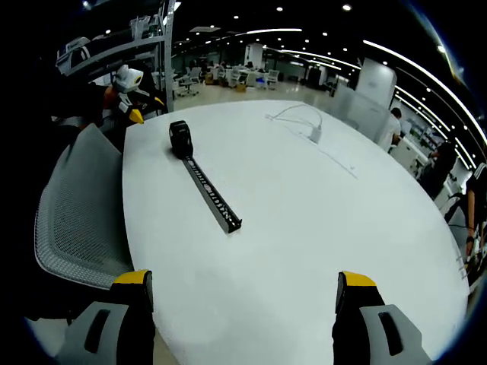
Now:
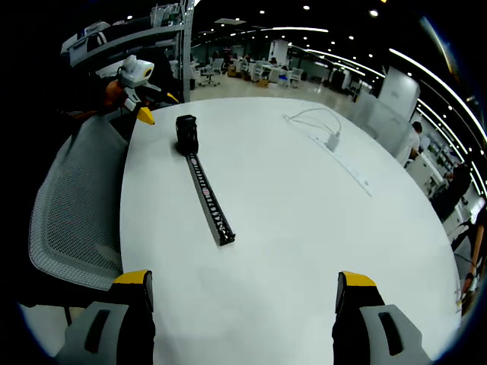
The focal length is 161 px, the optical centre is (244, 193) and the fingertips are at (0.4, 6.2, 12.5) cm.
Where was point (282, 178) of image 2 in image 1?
[274, 170]
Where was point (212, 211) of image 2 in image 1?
[216, 203]
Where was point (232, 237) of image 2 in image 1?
[239, 223]
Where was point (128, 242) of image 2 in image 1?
[135, 241]
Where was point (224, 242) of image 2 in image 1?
[232, 229]
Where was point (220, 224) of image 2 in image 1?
[225, 214]
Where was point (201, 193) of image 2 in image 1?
[202, 189]
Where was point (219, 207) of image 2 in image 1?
[222, 199]
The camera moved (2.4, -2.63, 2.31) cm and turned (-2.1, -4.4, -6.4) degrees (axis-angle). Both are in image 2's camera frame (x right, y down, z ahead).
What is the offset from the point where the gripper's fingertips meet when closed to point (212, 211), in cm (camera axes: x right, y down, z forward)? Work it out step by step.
In image 1: (216, 203)
Lens distortion: small
Corrected for the turn = (216, 203) rotated by (2.1, 4.4, 6.4) degrees = (228, 195)
Parallax in x = 228 − 212 = 16 px
Pixels from centre = 228 − 244 = -16 px
Depth = (focal length × move right − pixels from centre × move ahead) ÷ parallax = (161 × 2.4 − (-16) × 2.31) ÷ 16 = (386.4 − (-36.96)) ÷ 16 = 423.36 ÷ 16 = 26.5 cm
Right of the camera ≈ -5.4 cm
Down from the camera ≈ 3.0 cm
Offset = (right, down, depth) − fingertips = (-5.4, 3.0, 26.5) − (0.4, 6.2, 12.5) = (-5.8, -3.2, 14.0) cm
If I closed now, would that point be between the fingertips? no
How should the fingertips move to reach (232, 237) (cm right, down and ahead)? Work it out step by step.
In image 1: (239, 223)
Lens distortion: too large to triangulate
Depth by eye ≈ 23.3 cm
Right of the camera = (x − centre x) × depth ÷ focal length = (232 − 244) × 23.3 ÷ 161 = -1.7 cm
Down from the camera = (y − centre y) × depth ÷ focal length = (237 − 193) × 23.3 ÷ 161 = 6.4 cm
Offset = (right, down, depth) − fingertips = (-1.7, 6.4, 23.3) − (0.4, 6.2, 12.5) = (-2.1, 0.2, 10.8) cm
If I closed now, would that point be between the fingertips? no
